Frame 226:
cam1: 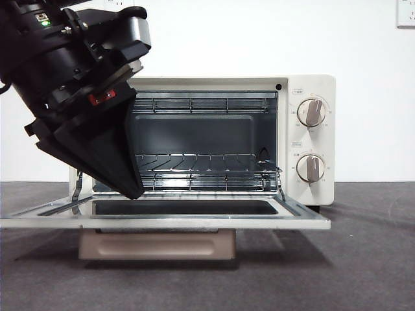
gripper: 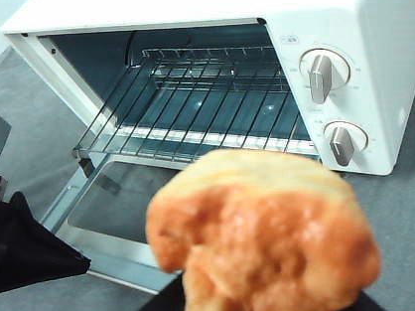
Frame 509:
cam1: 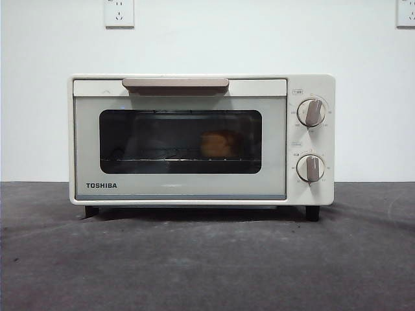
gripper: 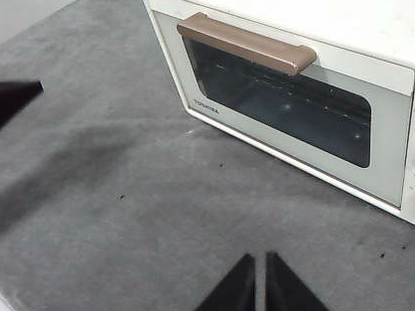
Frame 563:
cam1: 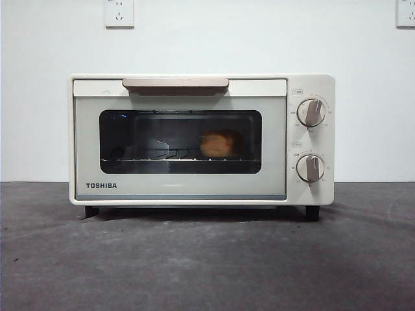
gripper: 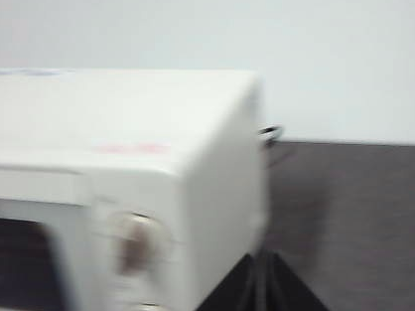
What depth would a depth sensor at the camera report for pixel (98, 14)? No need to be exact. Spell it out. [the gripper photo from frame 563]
seventy-seven centimetres

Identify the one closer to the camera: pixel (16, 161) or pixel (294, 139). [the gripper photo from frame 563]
pixel (16, 161)

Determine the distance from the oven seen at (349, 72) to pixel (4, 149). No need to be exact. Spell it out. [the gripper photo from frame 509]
fifty-one centimetres

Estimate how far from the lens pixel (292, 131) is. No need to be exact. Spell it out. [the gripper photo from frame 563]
seventy-five centimetres

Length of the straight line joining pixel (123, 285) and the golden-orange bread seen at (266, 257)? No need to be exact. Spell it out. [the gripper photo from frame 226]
forty-one centimetres

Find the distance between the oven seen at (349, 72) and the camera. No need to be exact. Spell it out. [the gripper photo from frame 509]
thirty-three centimetres

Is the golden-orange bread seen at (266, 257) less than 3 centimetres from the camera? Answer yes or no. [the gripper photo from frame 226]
no

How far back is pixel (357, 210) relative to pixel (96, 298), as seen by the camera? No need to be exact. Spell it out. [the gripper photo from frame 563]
twenty-one centimetres

